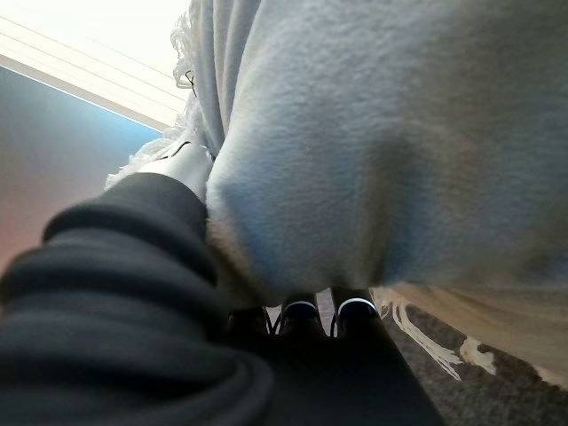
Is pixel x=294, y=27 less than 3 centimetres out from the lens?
No.

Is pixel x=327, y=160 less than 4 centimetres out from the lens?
No.

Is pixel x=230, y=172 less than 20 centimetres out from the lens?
Yes.

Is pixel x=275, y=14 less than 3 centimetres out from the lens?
No.

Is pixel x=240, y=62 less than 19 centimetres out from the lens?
Yes.

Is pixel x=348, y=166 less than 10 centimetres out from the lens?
Yes.

